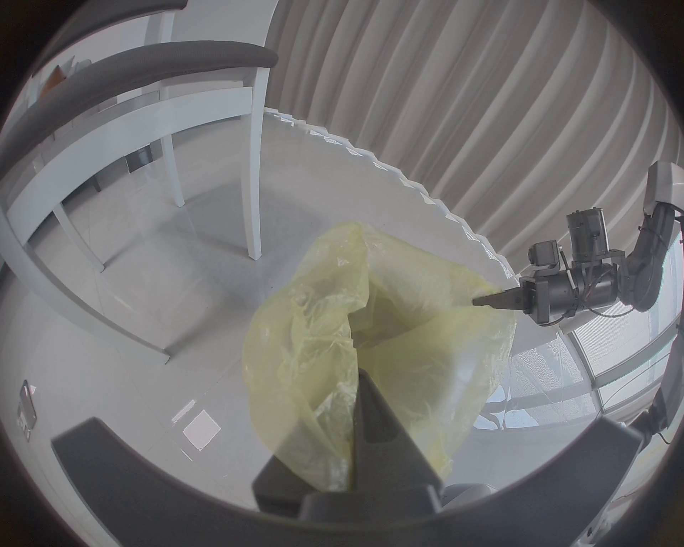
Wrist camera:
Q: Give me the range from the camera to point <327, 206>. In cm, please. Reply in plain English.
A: Looking through the camera, point <327, 206> is about 70.4 cm away.
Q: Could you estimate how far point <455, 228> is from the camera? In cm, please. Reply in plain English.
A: In this image, the depth of point <455, 228> is roughly 100.3 cm.
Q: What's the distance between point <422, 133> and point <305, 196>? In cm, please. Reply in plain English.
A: The straight-line distance between point <422, 133> and point <305, 196> is 88.8 cm.
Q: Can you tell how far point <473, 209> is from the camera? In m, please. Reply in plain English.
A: The camera sees point <473, 209> at a depth of 1.020 m.
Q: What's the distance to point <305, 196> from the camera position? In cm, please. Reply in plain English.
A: Point <305, 196> sits 70.0 cm from the camera.
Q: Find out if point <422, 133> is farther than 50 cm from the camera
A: yes
